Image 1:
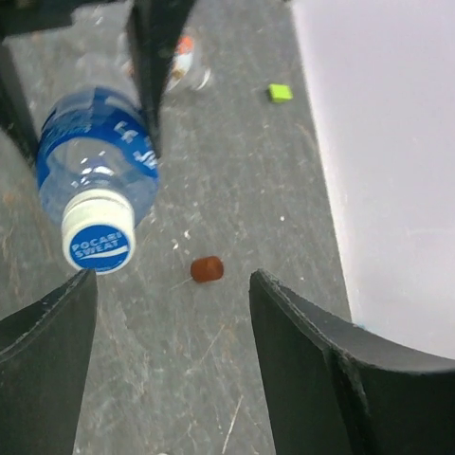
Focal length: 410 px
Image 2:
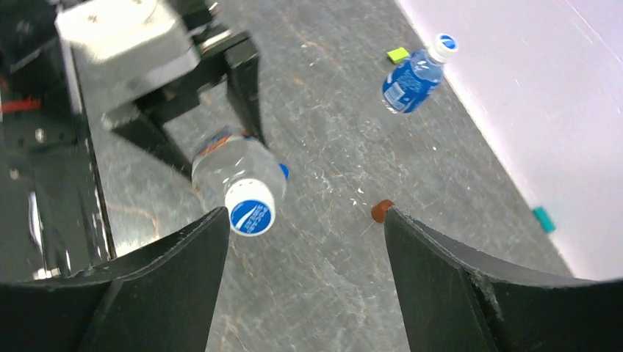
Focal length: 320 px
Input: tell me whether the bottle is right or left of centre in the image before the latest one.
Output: left
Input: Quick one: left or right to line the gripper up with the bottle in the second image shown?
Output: right
